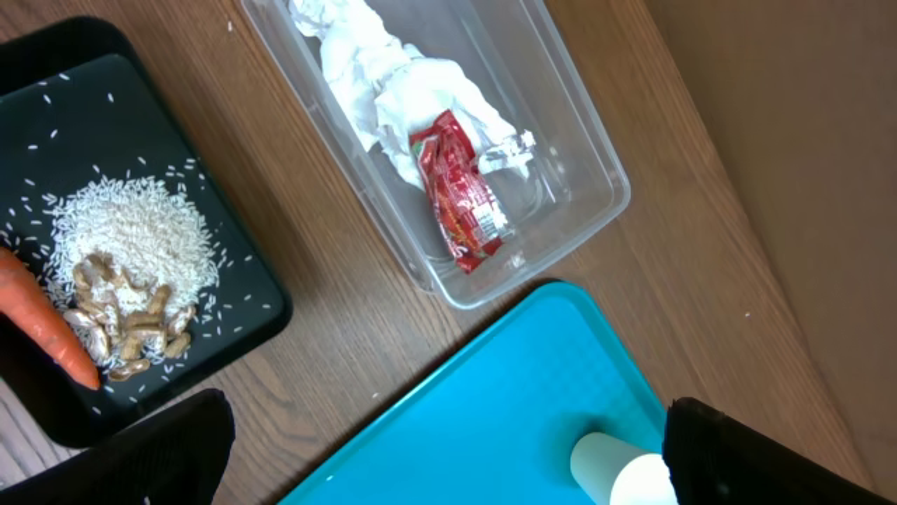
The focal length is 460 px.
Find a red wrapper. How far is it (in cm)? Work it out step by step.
Pixel: (471, 218)
Edges: (429, 130), (488, 256)
Size in the image = sqrt((488 - 429)^2 + (256 - 130)^2) = 139 px
True size: about 12.2 cm
Distance from the camera = focal length * true size / size in the image = 460 * 12.2 / 139 = 40.4 cm
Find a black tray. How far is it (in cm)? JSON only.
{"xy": [107, 117], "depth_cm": 35.6}
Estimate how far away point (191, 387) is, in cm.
37.1
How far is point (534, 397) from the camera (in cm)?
46.0
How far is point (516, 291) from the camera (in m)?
0.460
